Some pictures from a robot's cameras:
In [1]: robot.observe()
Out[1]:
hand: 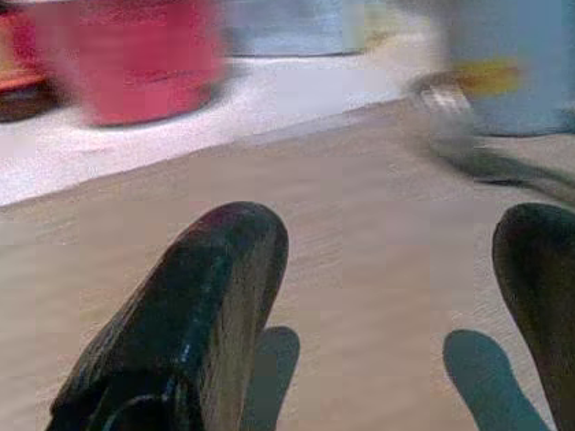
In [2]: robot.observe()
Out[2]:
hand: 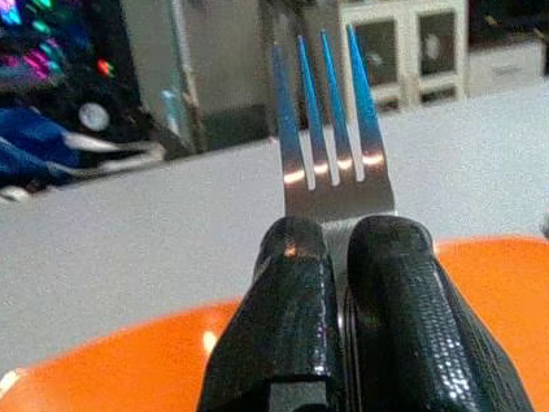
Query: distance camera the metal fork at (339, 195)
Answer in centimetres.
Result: 11.4 cm
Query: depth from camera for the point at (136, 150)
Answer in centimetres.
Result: 92.1 cm
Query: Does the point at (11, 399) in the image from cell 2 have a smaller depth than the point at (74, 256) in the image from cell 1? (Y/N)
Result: N
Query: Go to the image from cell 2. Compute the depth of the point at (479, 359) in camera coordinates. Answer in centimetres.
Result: 6.0 cm
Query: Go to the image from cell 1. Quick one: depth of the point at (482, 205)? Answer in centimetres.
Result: 20.4 cm
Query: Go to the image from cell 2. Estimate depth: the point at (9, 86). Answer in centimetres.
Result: 102.1 cm
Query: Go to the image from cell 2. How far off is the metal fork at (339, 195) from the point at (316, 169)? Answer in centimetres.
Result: 1.0 cm
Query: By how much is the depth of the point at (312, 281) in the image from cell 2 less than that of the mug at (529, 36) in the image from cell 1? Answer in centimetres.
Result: 14.7 cm
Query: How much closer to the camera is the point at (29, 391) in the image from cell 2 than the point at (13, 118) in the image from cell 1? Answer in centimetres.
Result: 13.6 cm
